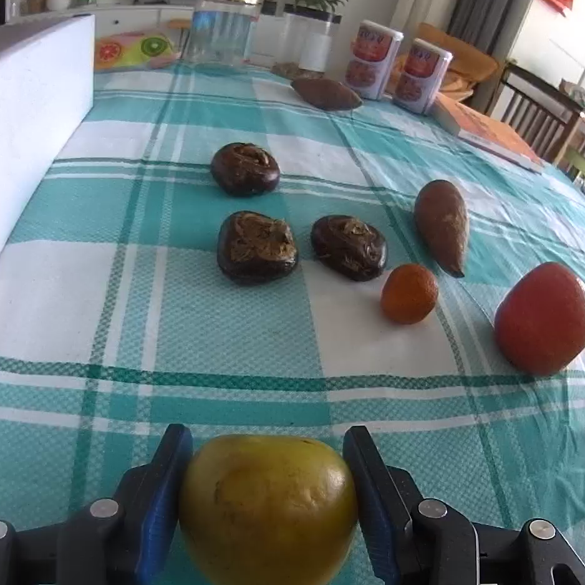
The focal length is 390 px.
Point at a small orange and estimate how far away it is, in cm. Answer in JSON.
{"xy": [409, 293], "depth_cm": 18.1}
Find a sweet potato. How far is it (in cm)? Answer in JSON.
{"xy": [441, 226], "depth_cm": 22.7}
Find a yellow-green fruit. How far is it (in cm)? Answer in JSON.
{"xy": [267, 517], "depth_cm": 8.1}
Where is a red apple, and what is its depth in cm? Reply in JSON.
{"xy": [544, 317], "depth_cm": 16.3}
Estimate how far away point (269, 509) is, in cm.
8.2
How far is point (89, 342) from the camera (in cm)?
15.3
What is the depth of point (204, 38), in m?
0.400
